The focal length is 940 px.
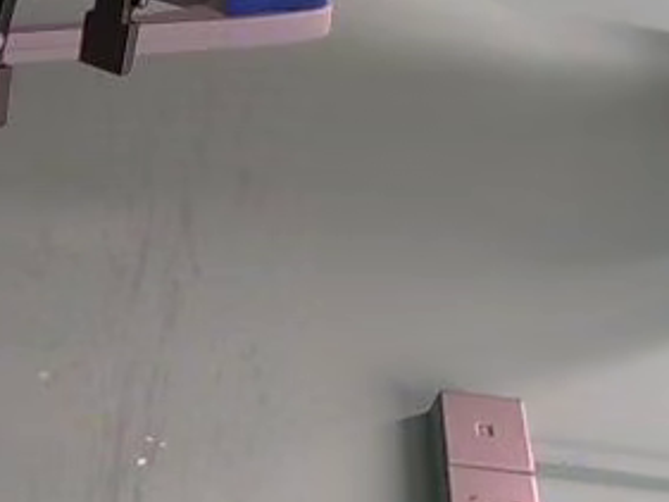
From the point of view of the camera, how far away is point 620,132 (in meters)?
1.37

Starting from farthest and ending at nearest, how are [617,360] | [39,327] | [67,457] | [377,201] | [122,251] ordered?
[377,201] > [617,360] > [122,251] > [39,327] > [67,457]

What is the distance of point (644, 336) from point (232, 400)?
49.0cm

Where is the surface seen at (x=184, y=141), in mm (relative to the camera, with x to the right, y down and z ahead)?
(-183, -133, 1147)

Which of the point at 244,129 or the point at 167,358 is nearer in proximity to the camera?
the point at 167,358

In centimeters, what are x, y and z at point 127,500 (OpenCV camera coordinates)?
(-18.5, 22.6, 81.7)

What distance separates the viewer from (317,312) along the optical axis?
1022mm

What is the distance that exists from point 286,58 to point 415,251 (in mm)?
356

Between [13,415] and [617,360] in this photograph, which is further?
[617,360]

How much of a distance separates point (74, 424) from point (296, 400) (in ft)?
0.73

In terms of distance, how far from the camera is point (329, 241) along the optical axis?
1097mm

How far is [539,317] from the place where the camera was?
3.616 ft

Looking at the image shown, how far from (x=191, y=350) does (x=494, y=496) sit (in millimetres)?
323

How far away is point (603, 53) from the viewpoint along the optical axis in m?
1.49

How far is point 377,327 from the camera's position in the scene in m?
1.03

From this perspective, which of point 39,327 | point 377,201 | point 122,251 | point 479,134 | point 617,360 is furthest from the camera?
point 479,134

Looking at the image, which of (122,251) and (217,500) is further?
(122,251)

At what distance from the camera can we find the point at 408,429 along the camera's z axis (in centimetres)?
95.2

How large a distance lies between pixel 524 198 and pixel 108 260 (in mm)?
534

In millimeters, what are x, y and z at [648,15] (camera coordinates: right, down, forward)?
(474, -359, 1589)

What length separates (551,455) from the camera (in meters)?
0.98

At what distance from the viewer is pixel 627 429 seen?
102.6cm

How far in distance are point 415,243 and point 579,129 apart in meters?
0.35
